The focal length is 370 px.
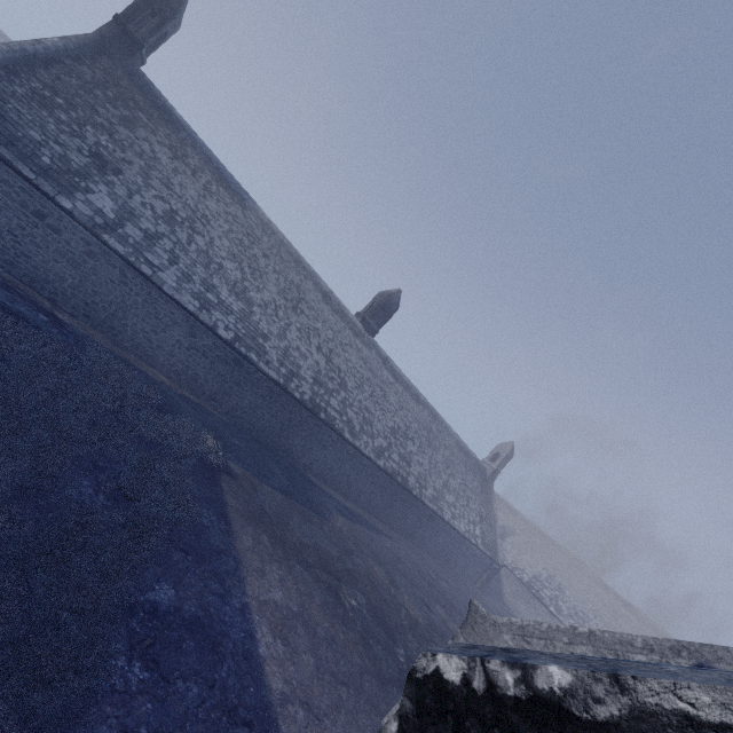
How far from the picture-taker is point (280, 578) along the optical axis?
31.9 feet

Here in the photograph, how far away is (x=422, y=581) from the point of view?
2053 cm

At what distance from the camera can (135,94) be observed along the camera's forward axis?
1619 cm

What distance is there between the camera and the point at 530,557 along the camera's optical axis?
141 feet

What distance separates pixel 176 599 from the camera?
6617 mm

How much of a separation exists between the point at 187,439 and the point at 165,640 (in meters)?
6.75

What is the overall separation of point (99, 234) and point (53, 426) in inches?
349

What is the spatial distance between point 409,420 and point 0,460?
80.3 ft

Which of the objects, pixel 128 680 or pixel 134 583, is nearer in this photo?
pixel 128 680

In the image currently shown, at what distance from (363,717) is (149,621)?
206 inches

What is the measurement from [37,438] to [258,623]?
5.68m

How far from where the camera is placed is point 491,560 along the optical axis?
33406 millimetres

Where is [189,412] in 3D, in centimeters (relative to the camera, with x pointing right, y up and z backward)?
(-698, -183, -1446)

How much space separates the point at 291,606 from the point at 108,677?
5270 millimetres

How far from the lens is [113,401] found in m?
10.3

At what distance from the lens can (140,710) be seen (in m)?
4.73

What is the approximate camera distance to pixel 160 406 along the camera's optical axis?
1292cm

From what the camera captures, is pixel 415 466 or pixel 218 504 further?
pixel 415 466

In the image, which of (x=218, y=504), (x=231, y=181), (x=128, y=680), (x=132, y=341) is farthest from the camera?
(x=231, y=181)

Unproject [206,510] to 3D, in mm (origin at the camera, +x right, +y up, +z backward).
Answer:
(-4244, -3818, -9734)

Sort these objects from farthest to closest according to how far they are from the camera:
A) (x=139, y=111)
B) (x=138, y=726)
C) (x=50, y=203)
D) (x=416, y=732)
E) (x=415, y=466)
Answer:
(x=415, y=466) → (x=139, y=111) → (x=50, y=203) → (x=138, y=726) → (x=416, y=732)

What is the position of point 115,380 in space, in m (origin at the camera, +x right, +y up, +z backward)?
(-7.35, -0.42, -10.72)

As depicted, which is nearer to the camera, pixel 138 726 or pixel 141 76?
pixel 138 726
